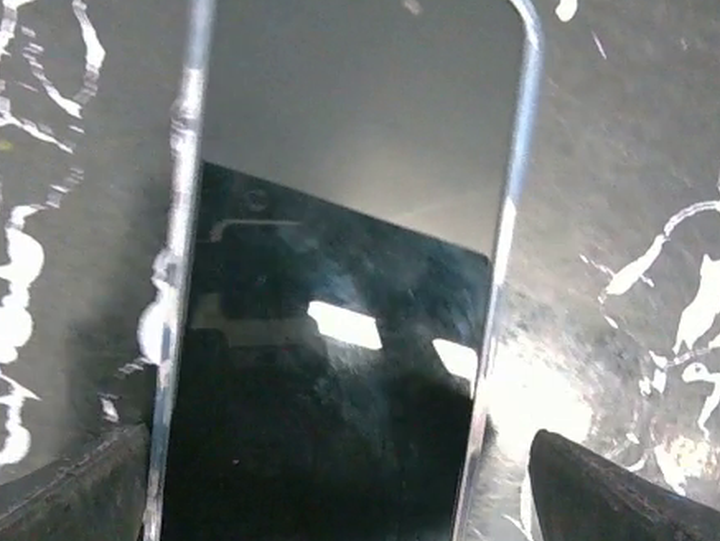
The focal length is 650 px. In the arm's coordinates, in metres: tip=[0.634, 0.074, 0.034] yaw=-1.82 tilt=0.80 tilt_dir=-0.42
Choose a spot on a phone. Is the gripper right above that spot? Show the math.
Phone: pixel (351, 134)
Going straight down, the gripper lands at: (338, 442)
Gap right in the picture: about 0.003 m
Gap up in the picture: about 0.071 m
Picture right, in the arm's axes = (cos(yaw), sin(yaw)) = (cos(-1.82), sin(-1.82)) = (-0.247, -0.969)
Picture up, in the arm's axes = (-sin(yaw), cos(yaw)) = (0.969, -0.247)
Move = gap right * picture right + gap up * picture up = 0.003 * (-0.247, -0.969) + 0.071 * (0.969, -0.247) = (0.068, -0.020) m
Target = tip + move = (0.634, 0.074) + (0.068, -0.020) = (0.702, 0.054) m
Distance to move = sqrt(0.068^2 + (-0.020)^2) = 0.071 m
Lined up (within 0.02 m)? 0.071 >= 0.02, so no
